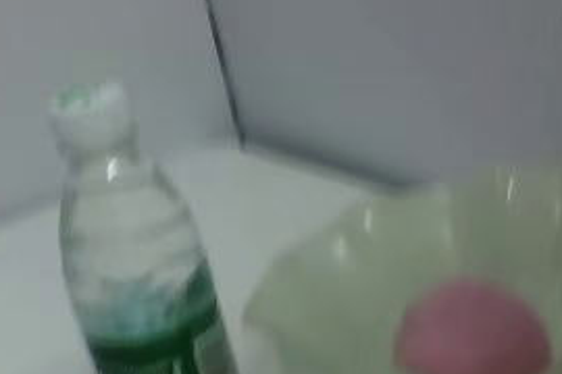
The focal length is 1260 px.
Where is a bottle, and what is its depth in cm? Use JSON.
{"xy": [150, 325], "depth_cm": 50.2}
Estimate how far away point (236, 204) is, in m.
0.858
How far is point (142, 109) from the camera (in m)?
0.968
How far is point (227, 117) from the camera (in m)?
1.002
